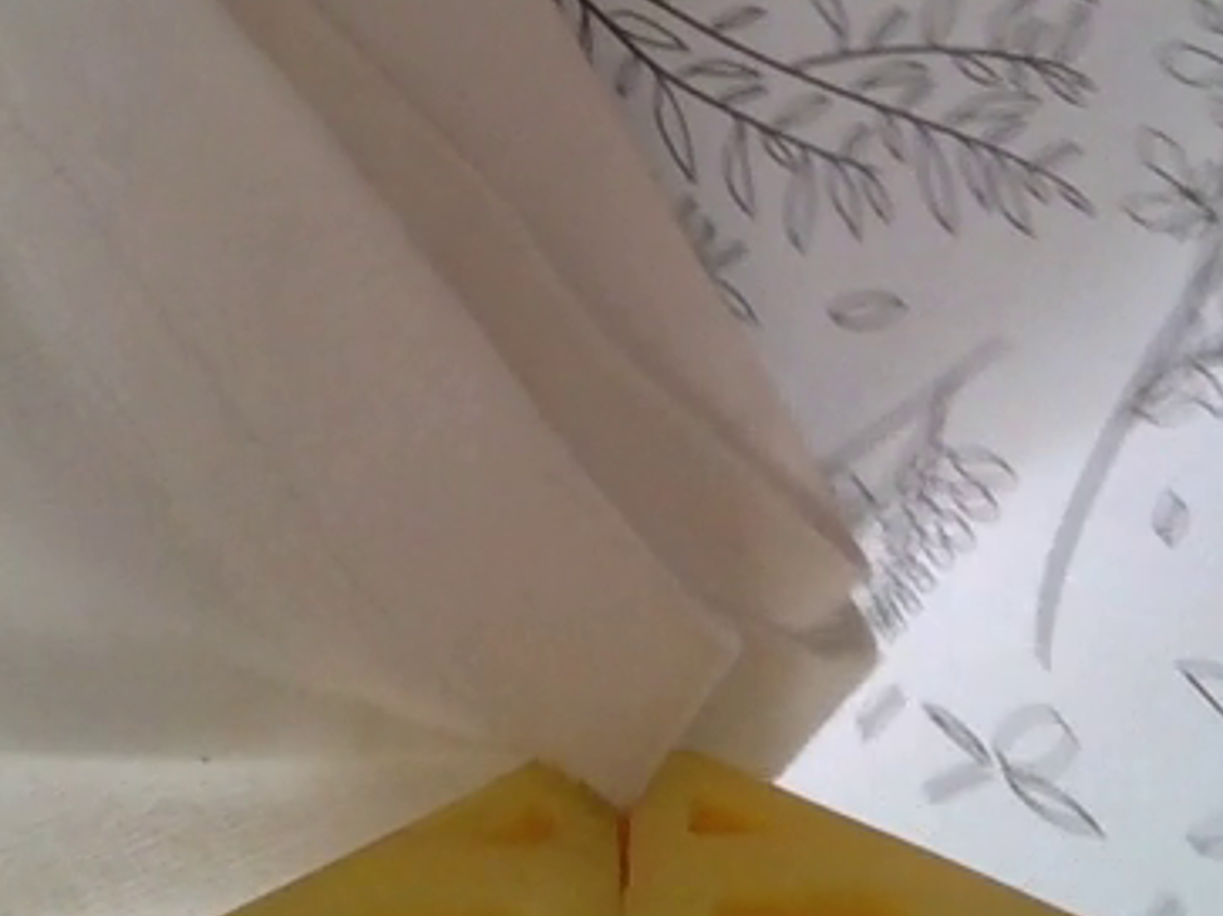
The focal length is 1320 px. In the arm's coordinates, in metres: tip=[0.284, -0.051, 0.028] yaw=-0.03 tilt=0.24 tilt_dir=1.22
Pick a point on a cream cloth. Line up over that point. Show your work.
Cream cloth: pixel (146, 405)
Spot straight below the gripper: (608, 751)
Error right in the image ≈ -0.034 m
Error up in the image ≈ 0.027 m
Image right, in the arm's axes = (cos(yaw), sin(yaw)) = (cos(-0.03), sin(-0.03)) = (1.000, -0.030)
Image up, in the arm's axes = (-sin(yaw), cos(yaw)) = (0.030, 1.000)
Move = error right * image right + error up * image up = -0.034 * (1.000, -0.030) + 0.027 * (0.030, 1.000) = (-0.033, 0.028) m
Target = tip + move = (0.284, -0.051) + (-0.033, 0.028) = (0.251, -0.023) m
Length of the move = sqrt((-0.033)^2 + 0.028^2) = 0.043 m
Lined up already (within 0.02 m)? 0.043 >= 0.02, so no
